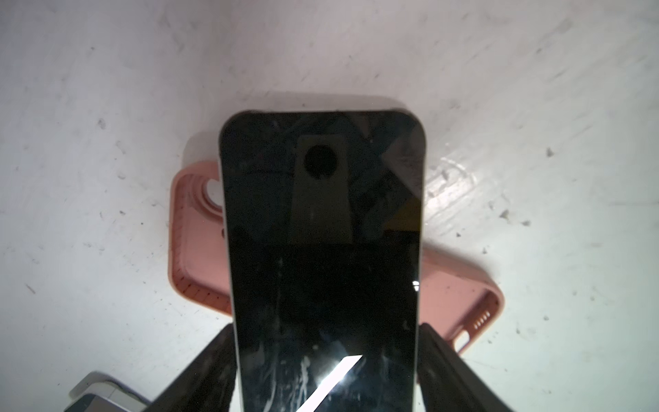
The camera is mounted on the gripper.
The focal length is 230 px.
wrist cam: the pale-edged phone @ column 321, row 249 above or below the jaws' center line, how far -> It's 36 millimeters up.
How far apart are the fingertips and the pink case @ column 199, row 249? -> The gap is 75 millimeters.
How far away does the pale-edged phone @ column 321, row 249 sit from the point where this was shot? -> The camera is 82 millimeters from the pale-edged phone @ column 321, row 249.
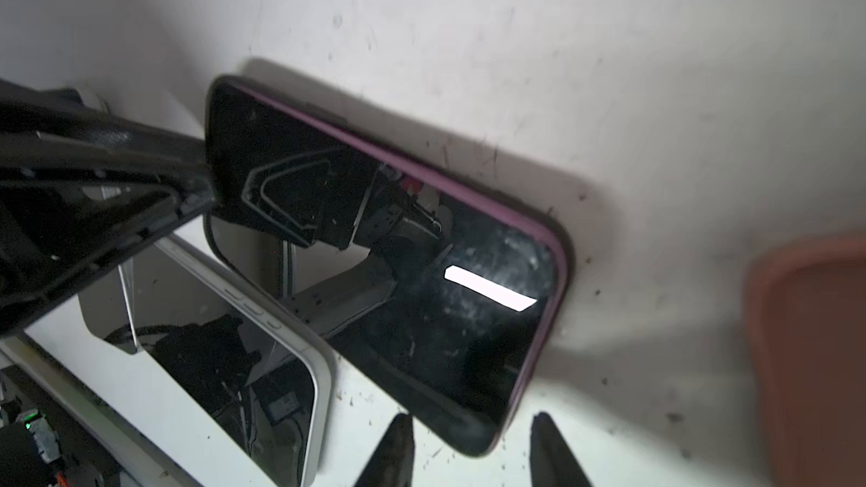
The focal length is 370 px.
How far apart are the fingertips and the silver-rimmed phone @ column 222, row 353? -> The gap is 146 millimeters.
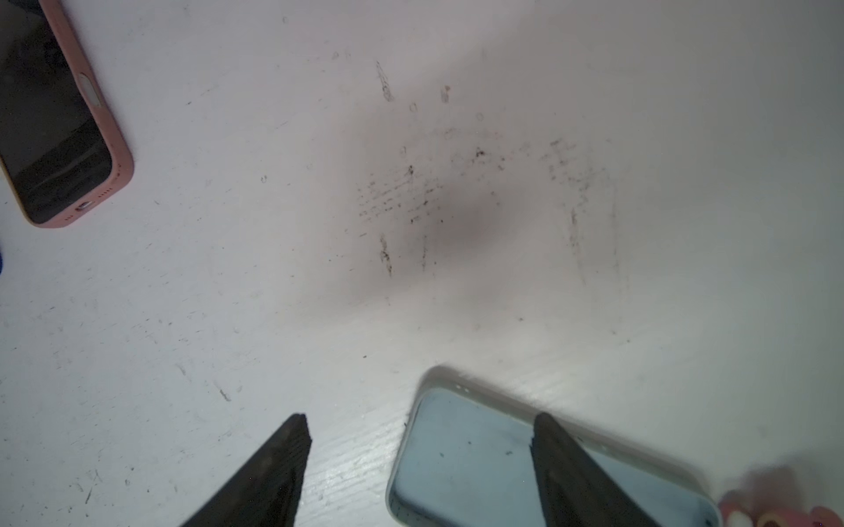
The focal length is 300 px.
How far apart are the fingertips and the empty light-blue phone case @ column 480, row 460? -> The gap is 86 millimeters.
